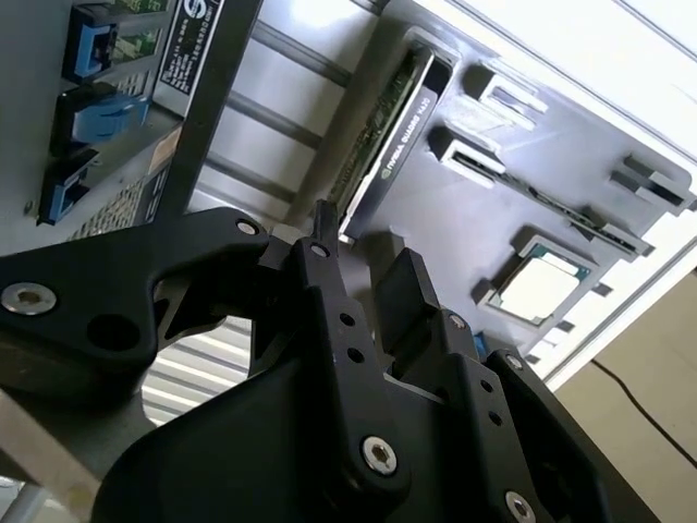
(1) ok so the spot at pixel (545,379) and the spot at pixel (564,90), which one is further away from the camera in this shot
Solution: The spot at pixel (545,379).
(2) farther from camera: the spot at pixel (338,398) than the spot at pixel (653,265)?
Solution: No.
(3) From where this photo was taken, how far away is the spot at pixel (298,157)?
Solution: 26 cm.
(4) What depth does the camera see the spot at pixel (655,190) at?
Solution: 24 cm.
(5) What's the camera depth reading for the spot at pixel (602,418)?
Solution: 169 cm.
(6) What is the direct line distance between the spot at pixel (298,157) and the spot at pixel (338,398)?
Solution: 21 cm.
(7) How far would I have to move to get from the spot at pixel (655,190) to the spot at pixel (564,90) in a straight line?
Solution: 8 cm.
